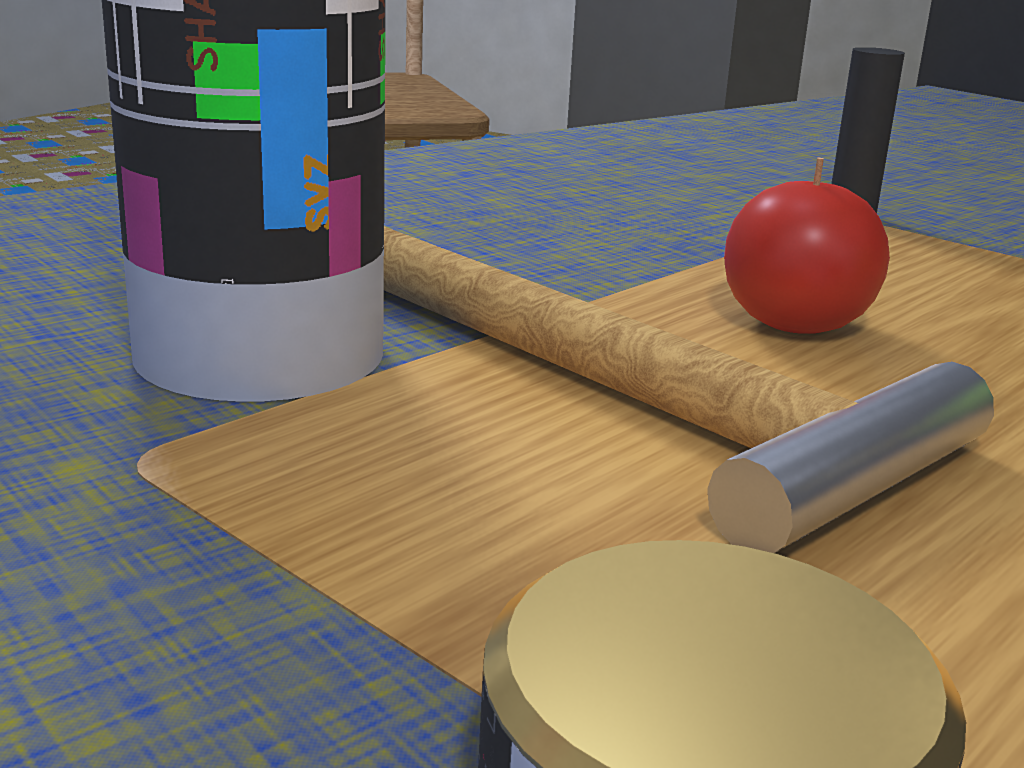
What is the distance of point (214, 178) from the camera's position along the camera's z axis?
35.4 cm

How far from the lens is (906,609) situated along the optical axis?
11.41 inches

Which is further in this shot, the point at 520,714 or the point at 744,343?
the point at 744,343

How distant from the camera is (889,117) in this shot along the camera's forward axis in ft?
2.009

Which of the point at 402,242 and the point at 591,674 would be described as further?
the point at 402,242

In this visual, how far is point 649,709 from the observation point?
0.195 m

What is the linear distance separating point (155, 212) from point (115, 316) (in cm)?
9.9

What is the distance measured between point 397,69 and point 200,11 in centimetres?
381.8

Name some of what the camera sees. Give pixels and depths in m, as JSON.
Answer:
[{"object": "hammer", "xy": [717, 396], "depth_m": 0.361}]

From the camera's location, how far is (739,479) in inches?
12.06

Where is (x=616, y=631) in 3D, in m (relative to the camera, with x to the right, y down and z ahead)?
(0.019, 0.045, 0.215)

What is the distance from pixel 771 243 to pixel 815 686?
26.2 centimetres

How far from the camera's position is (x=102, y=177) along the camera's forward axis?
10.203 ft

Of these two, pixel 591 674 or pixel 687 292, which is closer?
pixel 591 674

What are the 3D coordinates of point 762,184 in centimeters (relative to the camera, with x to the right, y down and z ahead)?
(15.1, -12.0, 70.8)

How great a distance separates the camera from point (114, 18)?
351 mm

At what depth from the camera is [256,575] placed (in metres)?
0.291

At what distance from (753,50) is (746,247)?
5.894 feet
